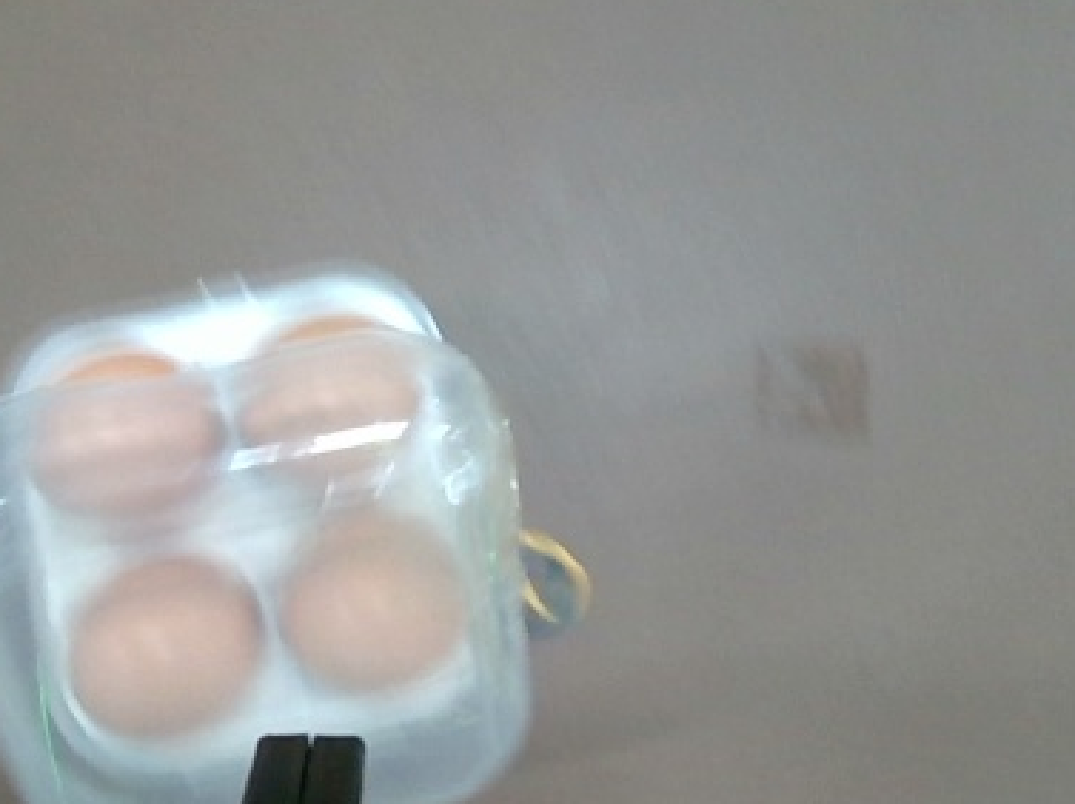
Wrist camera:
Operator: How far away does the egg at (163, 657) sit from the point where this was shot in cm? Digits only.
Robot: 22.8
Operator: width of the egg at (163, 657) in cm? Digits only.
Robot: 4.1
